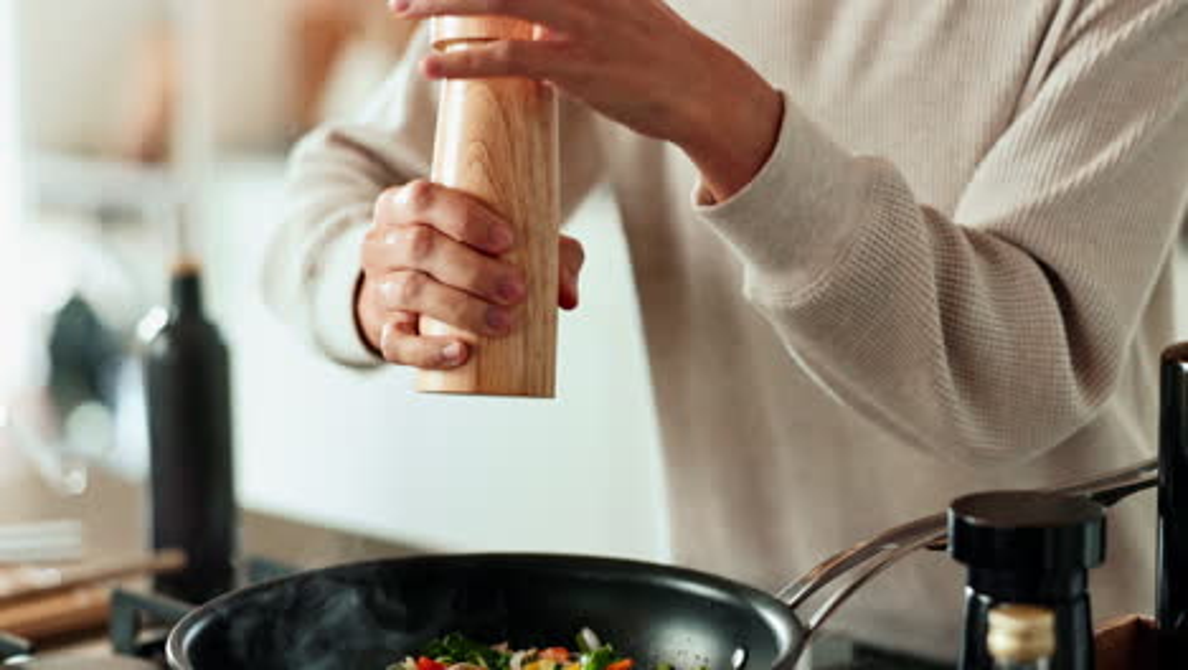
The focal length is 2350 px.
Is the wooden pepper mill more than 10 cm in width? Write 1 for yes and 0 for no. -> 0
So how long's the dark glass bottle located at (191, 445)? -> 23.6 cm
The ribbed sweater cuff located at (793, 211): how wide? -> 8.1 cm
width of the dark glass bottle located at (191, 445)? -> 5.5 cm
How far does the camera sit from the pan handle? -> 105.2 cm
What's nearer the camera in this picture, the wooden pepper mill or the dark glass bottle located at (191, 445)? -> the wooden pepper mill
